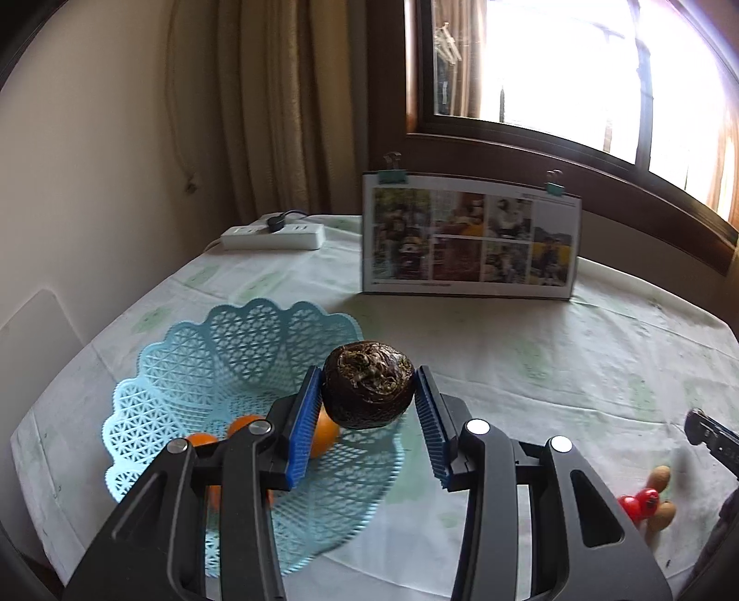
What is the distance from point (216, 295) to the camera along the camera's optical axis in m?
0.342

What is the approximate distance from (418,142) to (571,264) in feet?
1.725

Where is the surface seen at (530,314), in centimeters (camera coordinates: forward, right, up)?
(30.3, 19.7, -1.3)

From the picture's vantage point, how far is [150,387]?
0.577 ft

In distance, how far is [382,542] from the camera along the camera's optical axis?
0.127 meters

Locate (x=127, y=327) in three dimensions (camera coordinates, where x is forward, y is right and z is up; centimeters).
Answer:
(28.8, -33.1, -3.4)

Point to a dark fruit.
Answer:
(368, 384)

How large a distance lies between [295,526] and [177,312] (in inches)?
12.03

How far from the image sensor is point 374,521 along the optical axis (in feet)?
0.459

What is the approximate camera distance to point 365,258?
328 mm

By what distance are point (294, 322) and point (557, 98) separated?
3.139 feet

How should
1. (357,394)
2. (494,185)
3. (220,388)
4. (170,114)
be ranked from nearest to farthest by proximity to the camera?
(357,394)
(220,388)
(494,185)
(170,114)

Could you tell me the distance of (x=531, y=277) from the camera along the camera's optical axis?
0.320 metres

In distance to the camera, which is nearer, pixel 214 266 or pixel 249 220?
pixel 214 266

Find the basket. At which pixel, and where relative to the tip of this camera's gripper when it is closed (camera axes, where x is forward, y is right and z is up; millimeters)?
[194,370], offset (81, -151, -24)

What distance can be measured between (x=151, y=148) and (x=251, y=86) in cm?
30.4

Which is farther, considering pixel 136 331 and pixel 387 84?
pixel 387 84

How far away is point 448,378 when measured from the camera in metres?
0.236

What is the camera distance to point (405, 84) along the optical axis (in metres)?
0.570
